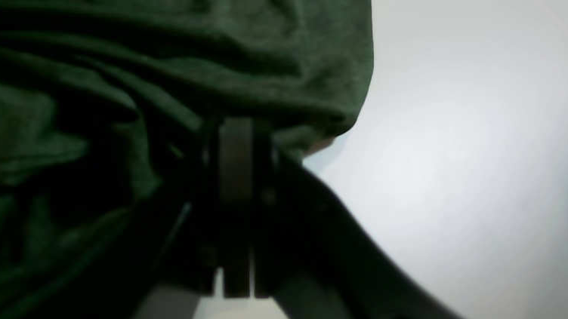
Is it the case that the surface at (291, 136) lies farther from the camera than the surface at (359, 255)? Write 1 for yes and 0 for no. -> 1
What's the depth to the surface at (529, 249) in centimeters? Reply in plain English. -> From the lens, the surface at (529, 249) is about 25.0 cm away.
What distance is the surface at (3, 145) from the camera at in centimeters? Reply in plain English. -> The camera sees the surface at (3, 145) at a depth of 14.0 cm.
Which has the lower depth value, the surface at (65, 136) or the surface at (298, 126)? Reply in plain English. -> Between the surface at (65, 136) and the surface at (298, 126), the one that comes first in depth is the surface at (65, 136).
